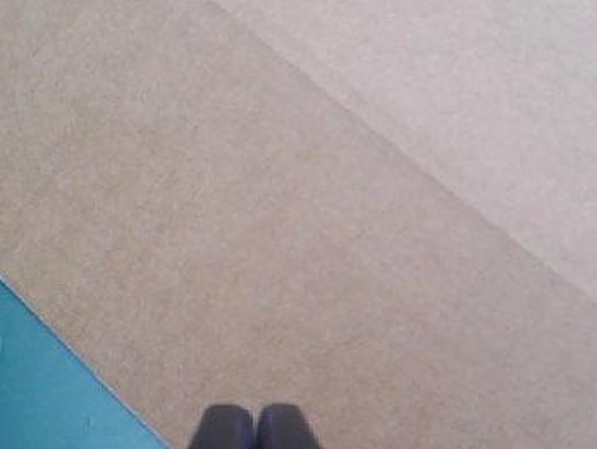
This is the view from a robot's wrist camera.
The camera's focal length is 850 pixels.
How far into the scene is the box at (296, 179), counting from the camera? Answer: Depth: 9.8 in.
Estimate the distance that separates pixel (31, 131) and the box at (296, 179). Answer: About 3.1 in apart.
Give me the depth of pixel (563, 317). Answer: Roughly 9.3 in from the viewpoint.
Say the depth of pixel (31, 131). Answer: About 9.8 in.
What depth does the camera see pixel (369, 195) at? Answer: Somewhere near 9.7 in.
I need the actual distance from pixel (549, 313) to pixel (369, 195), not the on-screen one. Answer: Around 2.3 in.
